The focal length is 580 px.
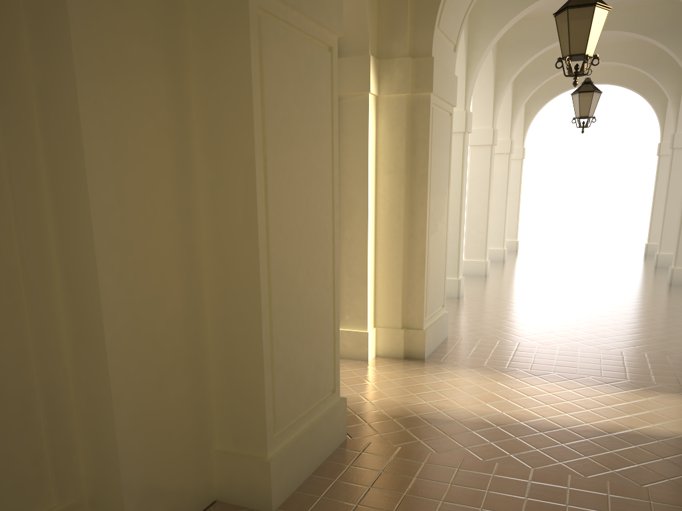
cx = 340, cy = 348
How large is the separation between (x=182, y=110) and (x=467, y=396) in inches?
178

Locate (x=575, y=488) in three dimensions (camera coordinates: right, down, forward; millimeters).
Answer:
(1903, 1138, 4729)

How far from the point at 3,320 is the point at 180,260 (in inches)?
45.4

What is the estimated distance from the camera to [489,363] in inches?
322

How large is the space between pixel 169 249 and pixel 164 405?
1032mm

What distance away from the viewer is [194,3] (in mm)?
3700

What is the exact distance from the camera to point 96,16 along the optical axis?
10.1 feet

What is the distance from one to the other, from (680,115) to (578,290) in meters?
7.51

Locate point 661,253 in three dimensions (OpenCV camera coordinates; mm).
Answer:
(10014, -2985, 18251)

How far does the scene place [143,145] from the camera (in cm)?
348

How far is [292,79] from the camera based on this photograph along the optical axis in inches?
163

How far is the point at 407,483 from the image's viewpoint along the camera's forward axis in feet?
15.8

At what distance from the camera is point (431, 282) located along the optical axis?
857 centimetres

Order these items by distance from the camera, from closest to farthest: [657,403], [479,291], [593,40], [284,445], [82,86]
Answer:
[82,86] → [284,445] → [593,40] → [657,403] → [479,291]

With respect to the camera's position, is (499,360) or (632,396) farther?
(499,360)

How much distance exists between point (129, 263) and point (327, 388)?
2.31m

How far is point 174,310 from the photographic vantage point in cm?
389

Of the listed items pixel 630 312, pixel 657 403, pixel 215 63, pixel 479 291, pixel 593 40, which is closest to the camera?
pixel 215 63

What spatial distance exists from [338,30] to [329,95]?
0.51 metres

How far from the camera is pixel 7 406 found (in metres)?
3.18

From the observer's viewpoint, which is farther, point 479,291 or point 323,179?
point 479,291

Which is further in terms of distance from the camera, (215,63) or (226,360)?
(226,360)

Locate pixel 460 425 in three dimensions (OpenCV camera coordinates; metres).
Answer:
(1.23, 0.80, 6.02)
